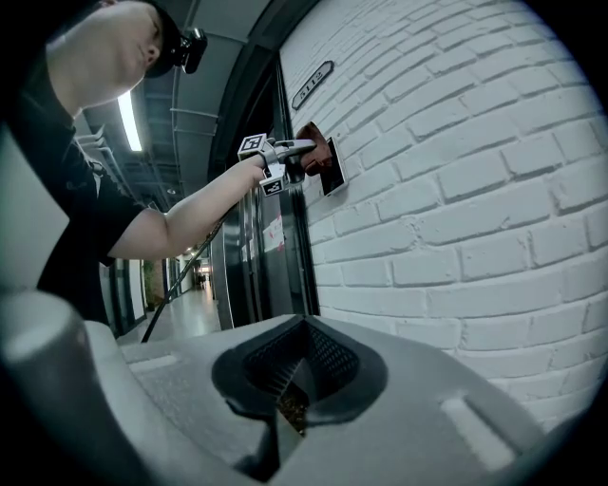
pixel of the cloth: (317, 154)
